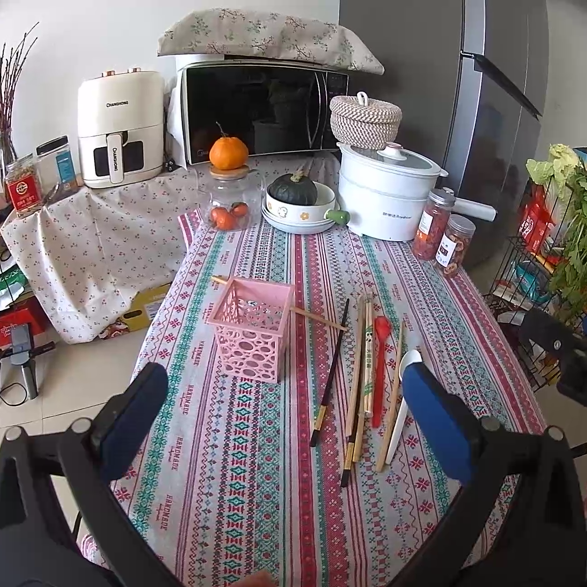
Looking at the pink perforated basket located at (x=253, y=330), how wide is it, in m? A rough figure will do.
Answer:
0.08
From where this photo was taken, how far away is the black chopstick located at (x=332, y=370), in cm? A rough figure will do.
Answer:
34
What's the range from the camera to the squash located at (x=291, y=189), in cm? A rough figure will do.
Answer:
55
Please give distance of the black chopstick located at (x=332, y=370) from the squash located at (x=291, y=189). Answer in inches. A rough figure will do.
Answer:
15
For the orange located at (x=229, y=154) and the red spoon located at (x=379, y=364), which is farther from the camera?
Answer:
orange
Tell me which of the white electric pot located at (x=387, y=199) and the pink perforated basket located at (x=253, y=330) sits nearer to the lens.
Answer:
pink perforated basket
